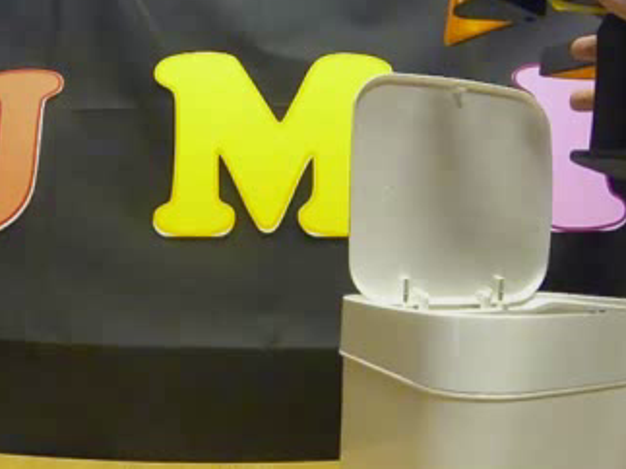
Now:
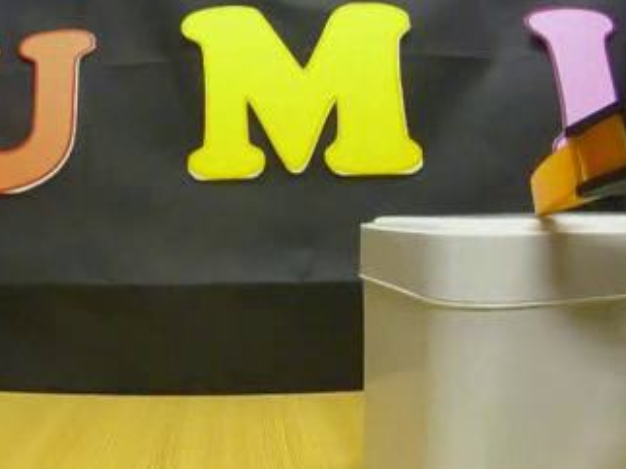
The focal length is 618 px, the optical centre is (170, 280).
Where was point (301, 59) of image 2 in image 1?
[278, 111]
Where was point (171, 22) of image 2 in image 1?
[144, 66]
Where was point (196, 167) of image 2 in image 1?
[162, 222]
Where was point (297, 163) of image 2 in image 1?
[269, 222]
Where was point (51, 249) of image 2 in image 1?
[3, 301]
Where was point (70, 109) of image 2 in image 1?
[32, 153]
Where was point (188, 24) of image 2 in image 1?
[162, 69]
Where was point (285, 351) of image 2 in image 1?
[251, 422]
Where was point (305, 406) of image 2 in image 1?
out of view
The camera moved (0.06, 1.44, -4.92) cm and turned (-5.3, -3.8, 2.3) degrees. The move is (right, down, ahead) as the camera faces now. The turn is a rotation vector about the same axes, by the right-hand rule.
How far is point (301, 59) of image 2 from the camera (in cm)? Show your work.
Same point in image 1: (278, 111)
Lens distortion: too large to triangulate
Estimated depth ≈ 78.7 cm
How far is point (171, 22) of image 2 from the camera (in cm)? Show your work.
Same point in image 1: (144, 66)
Lens distortion: too large to triangulate
Estimated depth ≈ 81.5 cm
